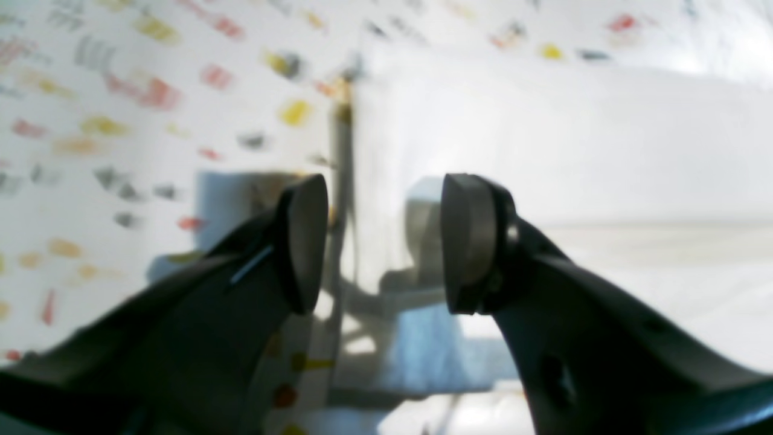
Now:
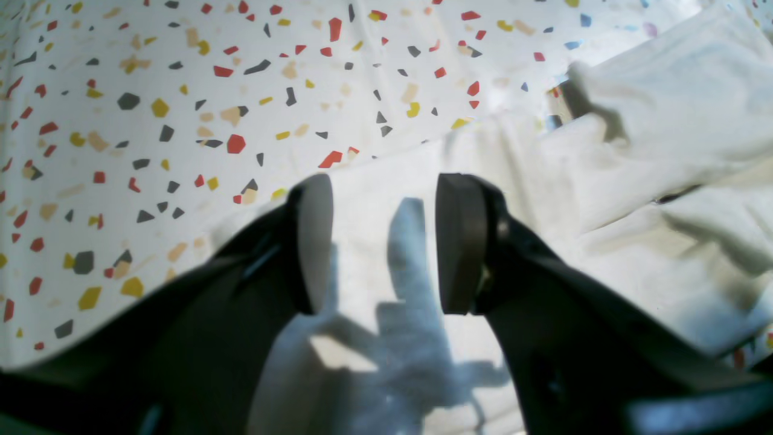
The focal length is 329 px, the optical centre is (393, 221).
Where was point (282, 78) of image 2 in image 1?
out of view
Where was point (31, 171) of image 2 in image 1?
out of view
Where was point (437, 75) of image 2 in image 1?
out of view
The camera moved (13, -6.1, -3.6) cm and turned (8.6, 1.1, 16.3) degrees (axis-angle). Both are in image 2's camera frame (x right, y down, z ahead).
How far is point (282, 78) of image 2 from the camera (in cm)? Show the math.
Same point in image 1: out of view, so can't triangulate
Estimated depth: about 22.8 cm
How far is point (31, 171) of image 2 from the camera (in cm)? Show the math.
Same point in image 1: out of view, so can't triangulate
Estimated depth: about 20.6 cm
